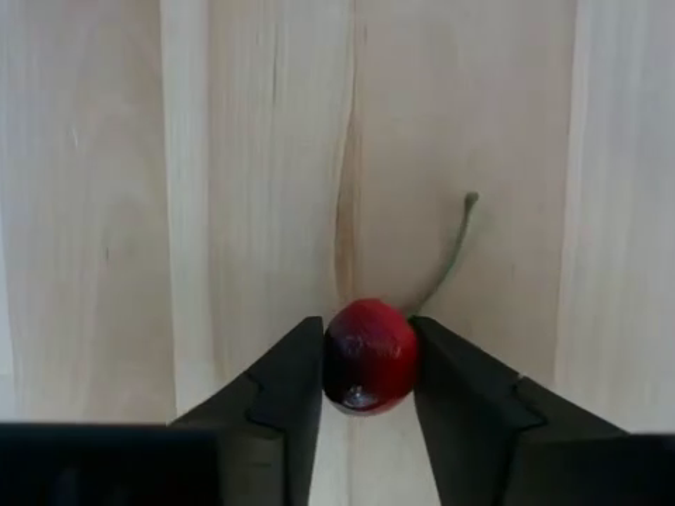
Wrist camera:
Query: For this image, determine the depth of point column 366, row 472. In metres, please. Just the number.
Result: 0.102
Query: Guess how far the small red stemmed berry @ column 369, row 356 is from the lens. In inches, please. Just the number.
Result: 3.4
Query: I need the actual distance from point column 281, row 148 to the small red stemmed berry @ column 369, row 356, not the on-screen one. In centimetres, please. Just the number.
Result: 4.6
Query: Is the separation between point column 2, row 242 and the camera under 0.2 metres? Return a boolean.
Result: true
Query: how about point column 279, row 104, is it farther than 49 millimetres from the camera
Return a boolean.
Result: true
